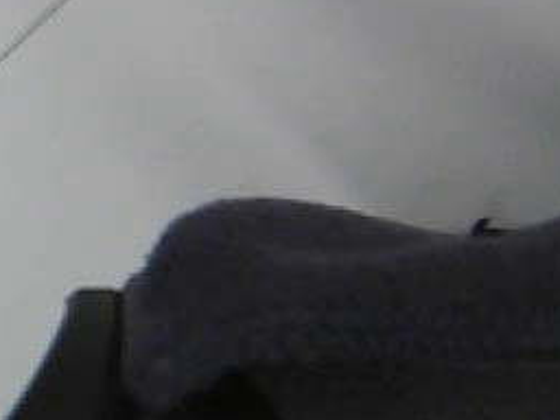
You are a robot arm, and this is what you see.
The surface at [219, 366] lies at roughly 3.9 in from the camera.
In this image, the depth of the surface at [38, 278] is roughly 18.2 in.
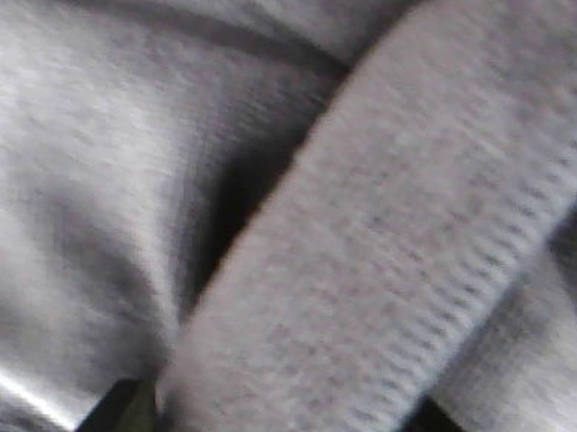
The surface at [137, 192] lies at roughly 4.9 in from the camera.
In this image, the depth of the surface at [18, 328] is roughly 5.2 in.
